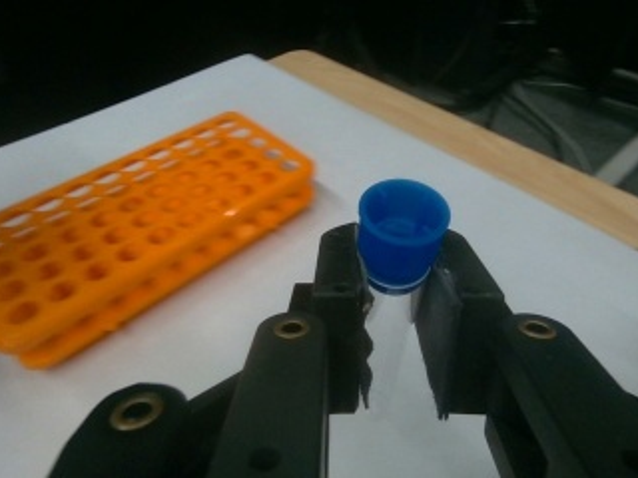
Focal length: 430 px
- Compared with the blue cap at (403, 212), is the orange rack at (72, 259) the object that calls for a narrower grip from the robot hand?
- No.
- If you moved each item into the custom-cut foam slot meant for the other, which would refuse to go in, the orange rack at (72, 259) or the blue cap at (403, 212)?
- The orange rack.
